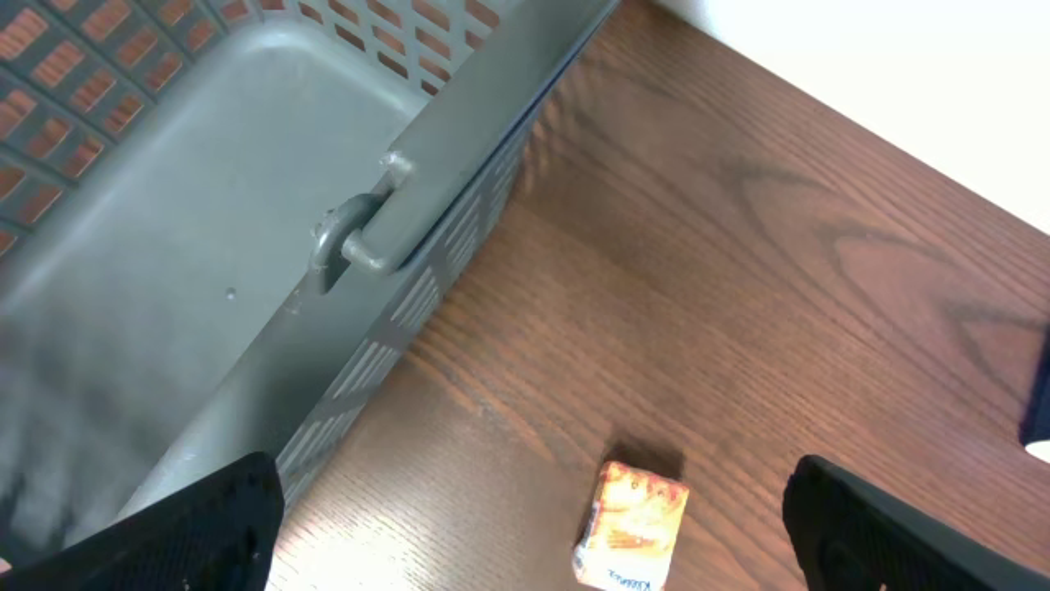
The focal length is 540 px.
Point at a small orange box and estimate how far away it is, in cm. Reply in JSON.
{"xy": [632, 524], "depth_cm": 32.5}
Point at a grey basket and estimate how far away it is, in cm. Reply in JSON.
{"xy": [394, 181], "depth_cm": 16.8}
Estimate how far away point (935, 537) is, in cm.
6.5
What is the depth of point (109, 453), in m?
0.34
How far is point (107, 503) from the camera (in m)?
0.33
